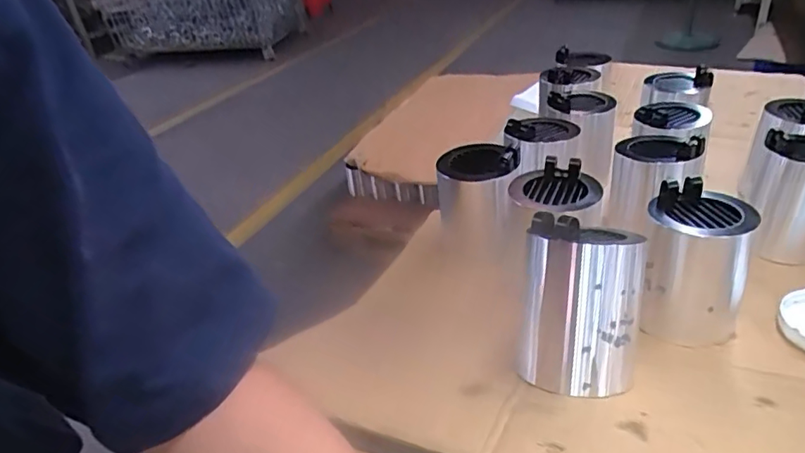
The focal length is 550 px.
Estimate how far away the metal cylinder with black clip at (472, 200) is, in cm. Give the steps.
Edges: (478, 143), (478, 254)
Physical span ≈ 11.8 cm
Apparent span = 254 - 143 = 111 px
Depth = focal length * physical span / apparent span = 550 * 11.8 / 111 = 58.5 cm
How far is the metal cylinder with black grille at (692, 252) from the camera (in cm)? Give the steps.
Edges: (699, 177), (699, 346)
Physical span ≈ 14.7 cm
Apparent span = 346 - 177 = 169 px
Depth = focal length * physical span / apparent span = 550 * 14.7 / 169 = 47.8 cm
